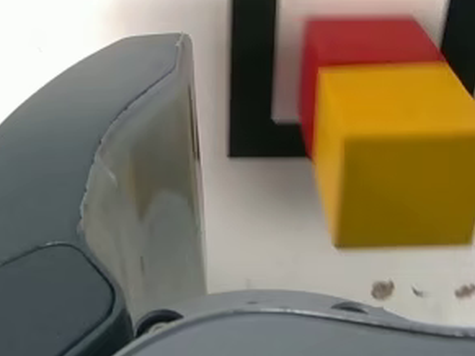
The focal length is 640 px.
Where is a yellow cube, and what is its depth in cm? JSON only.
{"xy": [403, 139], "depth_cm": 16.8}
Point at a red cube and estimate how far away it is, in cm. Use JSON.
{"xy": [335, 41], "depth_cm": 21.7}
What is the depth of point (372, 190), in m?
0.175
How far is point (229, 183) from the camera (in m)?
0.275
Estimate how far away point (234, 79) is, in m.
0.250
